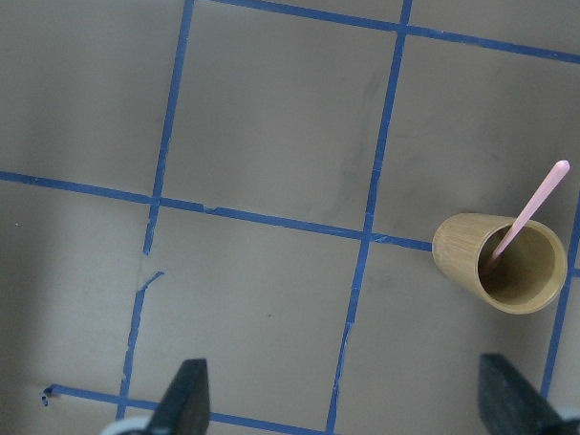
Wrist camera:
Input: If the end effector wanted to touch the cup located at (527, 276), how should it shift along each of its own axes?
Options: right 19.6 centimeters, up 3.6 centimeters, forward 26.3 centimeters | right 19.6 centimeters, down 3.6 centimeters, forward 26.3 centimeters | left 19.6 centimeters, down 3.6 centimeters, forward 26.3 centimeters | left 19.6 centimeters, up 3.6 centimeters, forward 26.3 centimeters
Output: right 19.6 centimeters, down 3.6 centimeters, forward 26.3 centimeters
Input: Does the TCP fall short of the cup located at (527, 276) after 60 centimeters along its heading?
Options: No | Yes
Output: No
